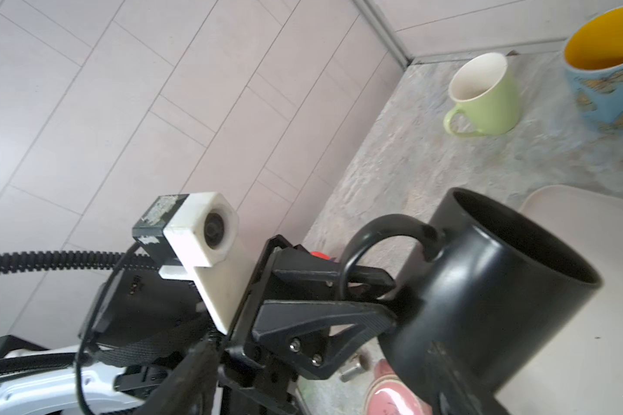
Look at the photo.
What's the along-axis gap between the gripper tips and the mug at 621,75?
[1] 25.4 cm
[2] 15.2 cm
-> 1
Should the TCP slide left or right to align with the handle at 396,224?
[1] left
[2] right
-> 2
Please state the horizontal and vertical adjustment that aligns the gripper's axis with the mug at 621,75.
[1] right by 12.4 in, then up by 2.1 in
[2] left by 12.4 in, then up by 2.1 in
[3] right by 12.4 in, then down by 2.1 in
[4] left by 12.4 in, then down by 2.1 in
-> 1
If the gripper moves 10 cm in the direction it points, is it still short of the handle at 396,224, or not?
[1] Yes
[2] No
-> 2
